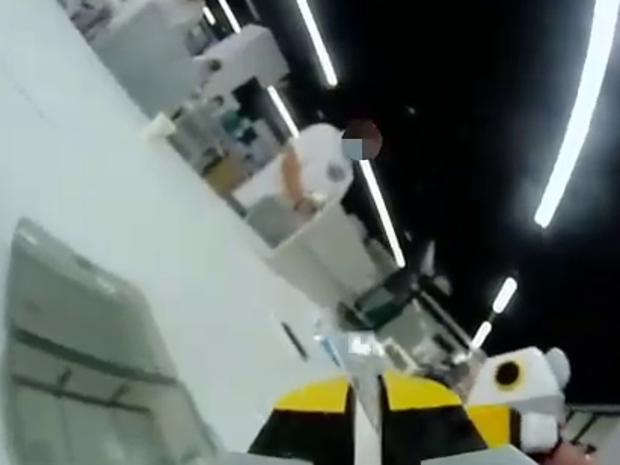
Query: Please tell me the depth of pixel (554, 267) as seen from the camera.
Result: 9.1 feet
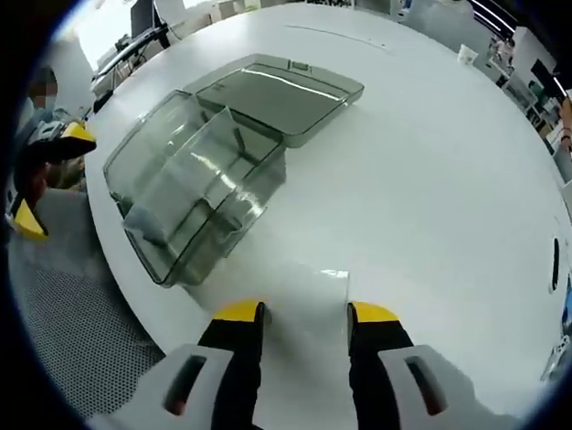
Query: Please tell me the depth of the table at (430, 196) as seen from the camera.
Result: 0.5 feet
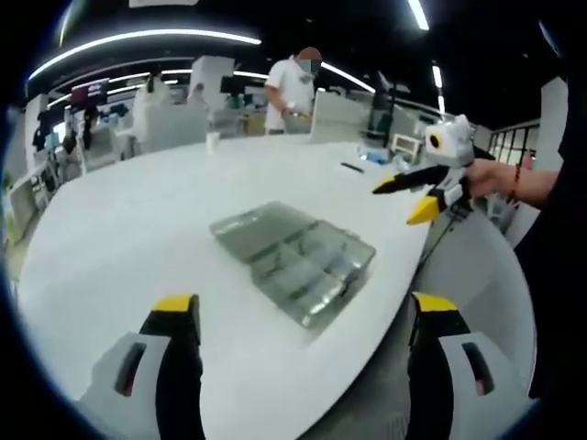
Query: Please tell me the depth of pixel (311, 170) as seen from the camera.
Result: 2.4 feet
